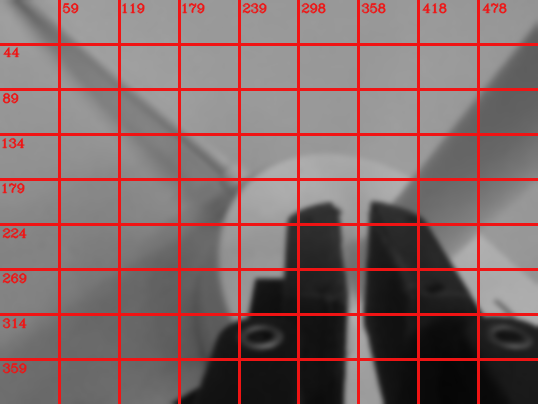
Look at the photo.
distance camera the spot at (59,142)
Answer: Around 19.9 centimetres
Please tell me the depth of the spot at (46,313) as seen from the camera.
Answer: Around 16.2 centimetres
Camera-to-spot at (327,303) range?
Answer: Around 7.3 centimetres
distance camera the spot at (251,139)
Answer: Around 23.1 centimetres
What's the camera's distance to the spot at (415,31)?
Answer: Around 32.4 centimetres
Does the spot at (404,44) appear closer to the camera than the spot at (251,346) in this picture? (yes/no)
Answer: No
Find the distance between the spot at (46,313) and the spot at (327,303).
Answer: Around 11.6 centimetres
